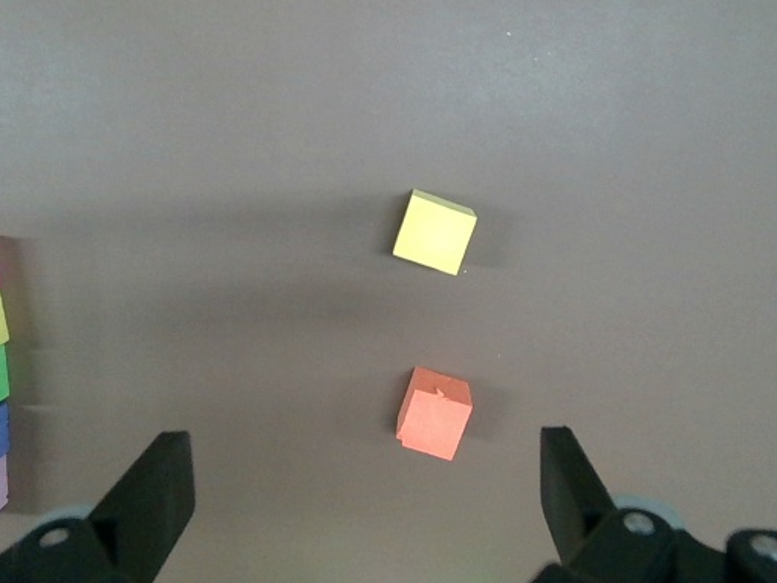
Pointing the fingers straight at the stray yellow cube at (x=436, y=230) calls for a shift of four centimetres right and one centimetre up.
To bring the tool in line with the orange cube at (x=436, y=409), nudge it right.
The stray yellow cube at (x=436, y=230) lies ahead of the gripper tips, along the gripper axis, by thirty-eight centimetres.
